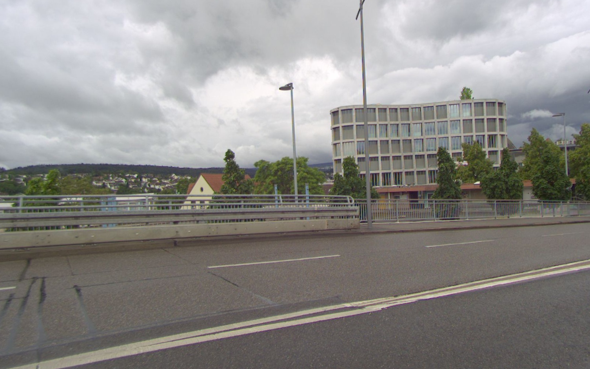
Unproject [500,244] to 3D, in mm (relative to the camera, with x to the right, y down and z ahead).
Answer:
(5361, 1506, 10067)

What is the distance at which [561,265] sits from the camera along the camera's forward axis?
23.1 feet

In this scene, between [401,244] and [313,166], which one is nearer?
[401,244]

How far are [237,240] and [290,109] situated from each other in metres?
7.49

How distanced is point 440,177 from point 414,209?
3.58 m

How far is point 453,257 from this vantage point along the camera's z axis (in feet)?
26.6

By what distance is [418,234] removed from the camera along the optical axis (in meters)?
12.2

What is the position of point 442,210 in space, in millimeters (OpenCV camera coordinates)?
(7901, 1310, 20630)

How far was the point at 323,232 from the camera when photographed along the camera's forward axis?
12.5 meters

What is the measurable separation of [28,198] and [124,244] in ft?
11.0

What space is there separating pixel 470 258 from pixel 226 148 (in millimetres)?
9477

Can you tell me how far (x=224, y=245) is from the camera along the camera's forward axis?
429 inches

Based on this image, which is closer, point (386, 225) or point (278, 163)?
point (386, 225)

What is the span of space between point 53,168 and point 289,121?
28.7ft

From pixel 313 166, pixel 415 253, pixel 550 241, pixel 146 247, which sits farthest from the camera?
pixel 313 166

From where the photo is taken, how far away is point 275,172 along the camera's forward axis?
2468 inches

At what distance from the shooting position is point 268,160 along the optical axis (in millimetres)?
62768

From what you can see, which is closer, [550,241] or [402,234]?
[550,241]

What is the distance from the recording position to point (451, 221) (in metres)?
16.7

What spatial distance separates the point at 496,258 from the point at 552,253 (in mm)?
1875

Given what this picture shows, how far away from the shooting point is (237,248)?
11.3 meters

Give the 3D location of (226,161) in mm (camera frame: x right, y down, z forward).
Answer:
(-2601, -840, 14556)

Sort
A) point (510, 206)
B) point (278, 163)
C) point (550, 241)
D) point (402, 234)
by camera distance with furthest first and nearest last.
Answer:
point (278, 163) > point (510, 206) > point (402, 234) > point (550, 241)
